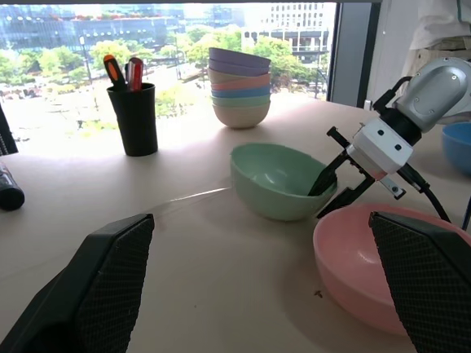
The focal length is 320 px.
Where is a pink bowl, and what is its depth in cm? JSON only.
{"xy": [342, 281], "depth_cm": 22.1}
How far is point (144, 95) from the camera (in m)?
0.52
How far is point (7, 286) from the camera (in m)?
0.30
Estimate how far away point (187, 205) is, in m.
0.42
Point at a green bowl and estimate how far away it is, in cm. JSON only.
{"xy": [274, 175], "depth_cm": 42.8}
